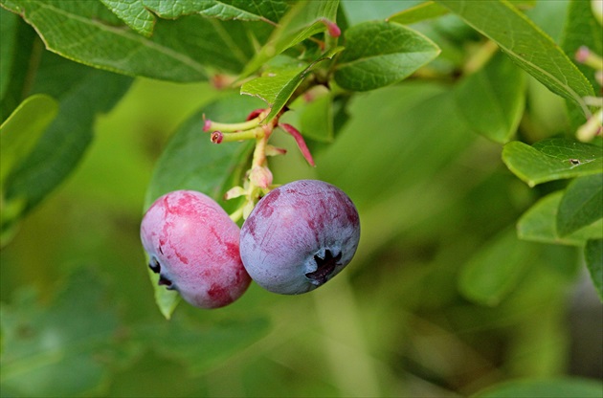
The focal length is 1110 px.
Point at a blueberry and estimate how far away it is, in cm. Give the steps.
Location: (300, 236)
Edge pixels: (249, 274), (350, 200)
Apparent size = √((350 - 249)² + (274 - 200)²) = 125 px
Physical size ≈ 1.4 cm
Distance = focal length · physical size / apparent size = 1110 · 1.4 / 125 = 12.4 cm
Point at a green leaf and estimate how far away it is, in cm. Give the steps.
Location: (200, 165)
Edge pixels: (156, 301), (231, 93)
Apparent size = √((231 - 156)² + (301 - 93)²) = 221 px
Physical size ≈ 2.9 cm
Distance = focal length · physical size / apparent size = 1110 · 2.9 / 221 = 14.6 cm
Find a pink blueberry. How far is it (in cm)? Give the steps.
Location: (194, 249)
Edge pixels: (161, 196), (230, 302)
Apparent size = √((230 - 161)² + (302 - 196)²) = 126 px
Physical size ≈ 1.4 cm
Distance = focal length · physical size / apparent size = 1110 · 1.4 / 126 = 12.3 cm
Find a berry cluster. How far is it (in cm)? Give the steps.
Location: (257, 249)
Edge pixels: (148, 253), (359, 232)
Apparent size = √((359 - 148)² + (253 - 232)²) = 212 px
Physical size ≈ 2.3 cm
Distance = focal length · physical size / apparent size = 1110 · 2.3 / 212 = 12.0 cm
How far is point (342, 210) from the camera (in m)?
0.12
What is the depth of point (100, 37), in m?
0.14
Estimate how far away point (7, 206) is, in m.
0.17
